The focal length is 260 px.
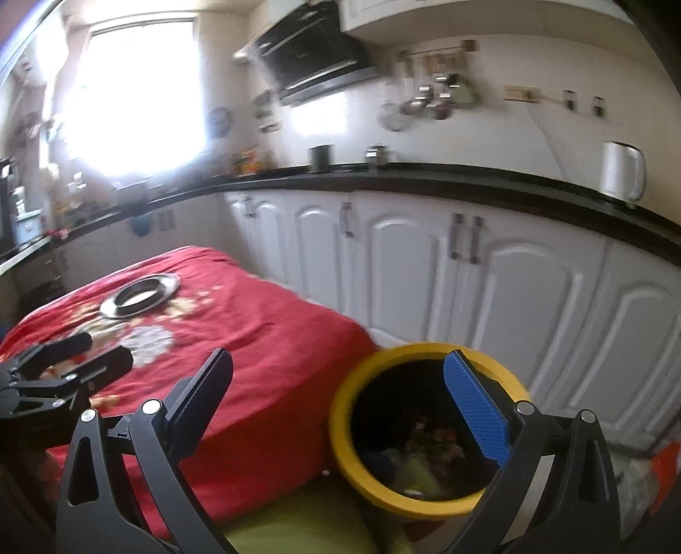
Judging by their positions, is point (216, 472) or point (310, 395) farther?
point (310, 395)

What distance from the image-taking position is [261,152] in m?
1.921

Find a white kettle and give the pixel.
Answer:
[622, 171]

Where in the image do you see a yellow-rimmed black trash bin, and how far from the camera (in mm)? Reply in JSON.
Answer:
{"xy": [430, 426], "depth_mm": 424}

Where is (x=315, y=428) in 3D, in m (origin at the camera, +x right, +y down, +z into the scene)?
(-0.027, 0.170, 0.266)

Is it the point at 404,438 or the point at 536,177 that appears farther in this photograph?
the point at 536,177

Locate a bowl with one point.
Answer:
[138,294]

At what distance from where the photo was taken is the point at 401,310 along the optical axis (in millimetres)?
880

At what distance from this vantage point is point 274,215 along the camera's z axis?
1238mm

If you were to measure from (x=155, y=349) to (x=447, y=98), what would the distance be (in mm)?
1331

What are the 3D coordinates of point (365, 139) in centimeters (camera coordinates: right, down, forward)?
(15.5, -80.9, 134.2)

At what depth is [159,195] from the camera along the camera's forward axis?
5.294 ft

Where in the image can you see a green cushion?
(319, 520)

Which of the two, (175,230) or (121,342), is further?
(175,230)

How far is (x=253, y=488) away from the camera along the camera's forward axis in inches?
7.01

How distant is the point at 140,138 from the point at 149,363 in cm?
217.4

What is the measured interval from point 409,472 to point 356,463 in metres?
0.194

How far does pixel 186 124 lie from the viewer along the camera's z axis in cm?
167.1

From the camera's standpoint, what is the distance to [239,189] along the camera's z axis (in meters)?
1.415

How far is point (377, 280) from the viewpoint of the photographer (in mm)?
909

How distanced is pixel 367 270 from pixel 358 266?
42mm
